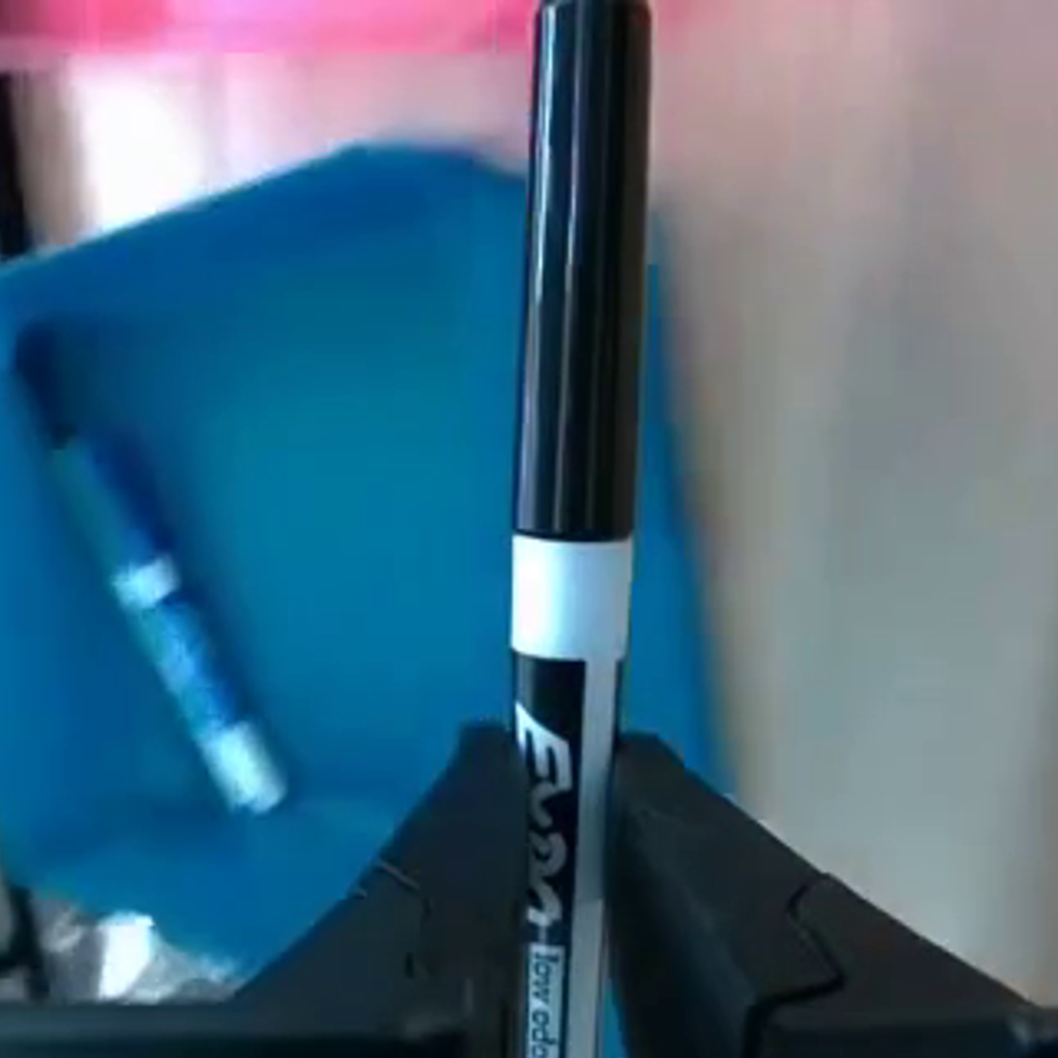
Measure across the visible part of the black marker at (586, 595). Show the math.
Real size ≈ 1.0 cm
Edge pixels: (514, 592), (629, 597)
Size in pixels = √((629 − 514)² + (597 − 592)²) = 115 px
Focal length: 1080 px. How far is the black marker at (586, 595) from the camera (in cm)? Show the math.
Depth = focal length × real size ÷ size in pixels = 1080 × 1.0 ÷ 115 = 9.4 cm
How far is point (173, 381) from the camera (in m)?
0.32
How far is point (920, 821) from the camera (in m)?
0.21
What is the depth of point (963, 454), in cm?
18.7
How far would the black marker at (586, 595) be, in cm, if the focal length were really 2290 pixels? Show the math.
Depth = focal length × real size ÷ size in pixels = 2290 × 1.0 ÷ 115 = 19.9 cm
